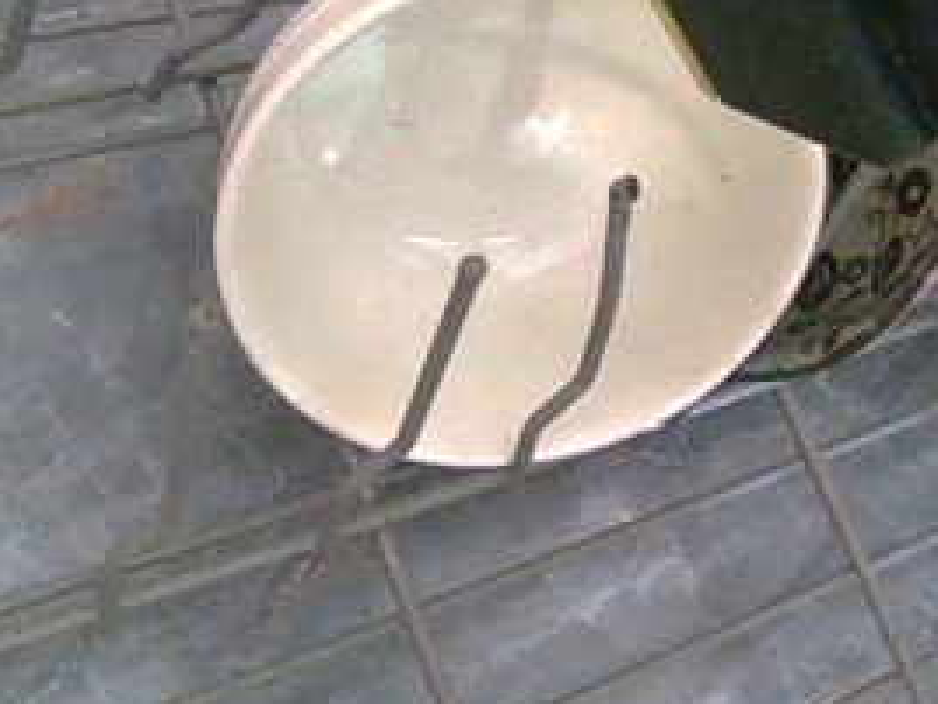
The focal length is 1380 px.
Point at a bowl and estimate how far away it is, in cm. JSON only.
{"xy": [449, 113], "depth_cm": 24.8}
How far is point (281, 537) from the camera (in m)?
0.310
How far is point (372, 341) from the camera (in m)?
0.264
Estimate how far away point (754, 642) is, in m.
0.347
